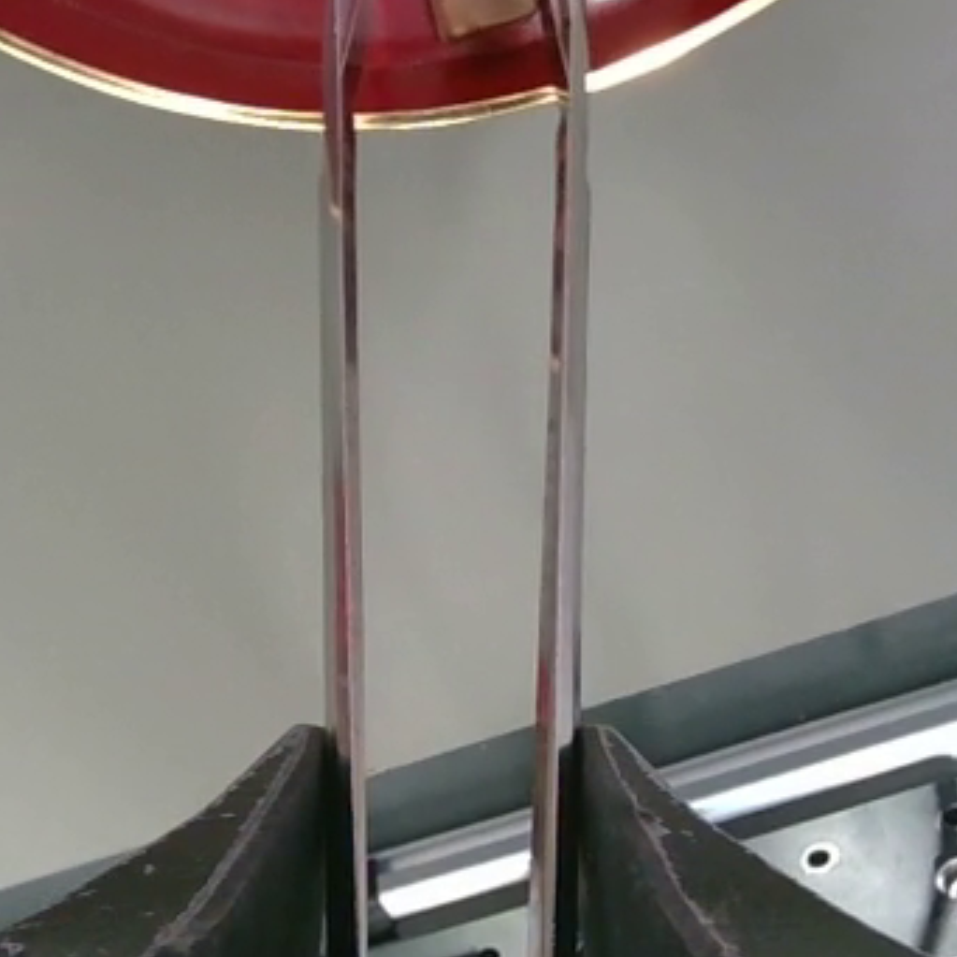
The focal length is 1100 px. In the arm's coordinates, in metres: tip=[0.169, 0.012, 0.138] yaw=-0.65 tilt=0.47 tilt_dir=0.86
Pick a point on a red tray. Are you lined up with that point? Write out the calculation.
Red tray: at (189, 12)
Going straight down, the gripper lands at: (441, 465)
Error right in the picture ≈ -0.051 m
Error up in the picture ≈ 0.097 m
Picture right, in the arm's axes = (cos(yaw), sin(yaw)) = (cos(-0.65), sin(-0.65)) = (0.796, -0.605)
Picture up, in the arm's axes = (-sin(yaw), cos(yaw)) = (0.605, 0.796)
Move = error right * picture right + error up * picture up = -0.051 * (0.796, -0.605) + 0.097 * (0.605, 0.796) = (0.018, 0.108) m
Target = tip + move = (0.169, 0.012) + (0.018, 0.108) = (0.187, 0.120) m
Length of the move = sqrt(0.018^2 + 0.108^2) = 0.109 m
Lined up (within 0.02 m)? 0.109 >= 0.02, so no
